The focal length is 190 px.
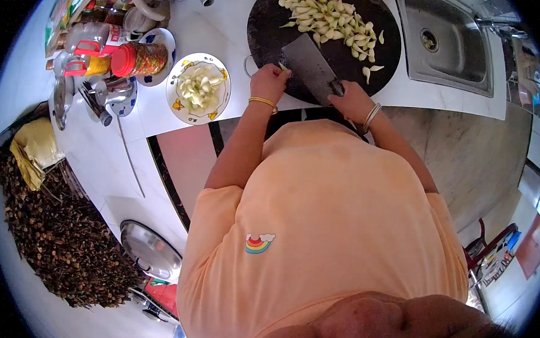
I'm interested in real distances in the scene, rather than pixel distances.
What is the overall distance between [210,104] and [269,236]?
42.3 centimetres

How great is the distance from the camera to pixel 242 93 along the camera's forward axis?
497 mm

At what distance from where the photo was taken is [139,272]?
178.6 centimetres

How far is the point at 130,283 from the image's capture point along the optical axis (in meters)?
1.817

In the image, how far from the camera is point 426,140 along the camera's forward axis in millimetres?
1172

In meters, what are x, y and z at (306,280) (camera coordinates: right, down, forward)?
(0.033, 0.104, 0.151)

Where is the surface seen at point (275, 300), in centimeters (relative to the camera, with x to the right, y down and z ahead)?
(0.4, 12.3, 14.6)

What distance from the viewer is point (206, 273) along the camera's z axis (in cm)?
17.8

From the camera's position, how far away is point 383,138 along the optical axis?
1.028 ft

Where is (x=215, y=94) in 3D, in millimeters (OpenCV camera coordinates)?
(-150, -204, 473)

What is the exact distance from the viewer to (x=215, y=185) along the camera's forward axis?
353mm

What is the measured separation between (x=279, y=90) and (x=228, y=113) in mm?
202

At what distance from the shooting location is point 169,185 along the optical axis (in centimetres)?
71.1

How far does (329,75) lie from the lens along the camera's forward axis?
1.125 feet
